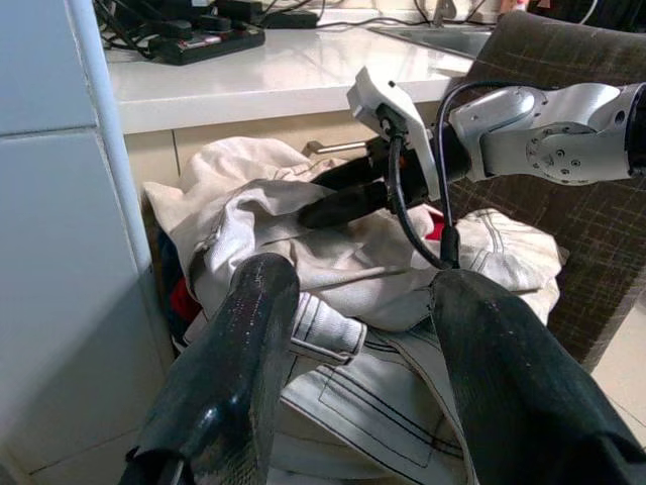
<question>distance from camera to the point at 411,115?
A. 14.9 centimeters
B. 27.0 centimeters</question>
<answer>B</answer>
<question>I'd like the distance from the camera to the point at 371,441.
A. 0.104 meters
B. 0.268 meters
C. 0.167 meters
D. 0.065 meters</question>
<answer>B</answer>
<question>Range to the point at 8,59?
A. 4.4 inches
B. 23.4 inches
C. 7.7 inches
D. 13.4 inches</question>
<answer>C</answer>
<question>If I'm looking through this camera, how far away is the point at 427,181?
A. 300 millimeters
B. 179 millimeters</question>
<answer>A</answer>
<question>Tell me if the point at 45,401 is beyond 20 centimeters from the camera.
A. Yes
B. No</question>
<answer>A</answer>
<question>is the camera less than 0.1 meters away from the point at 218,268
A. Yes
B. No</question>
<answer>B</answer>
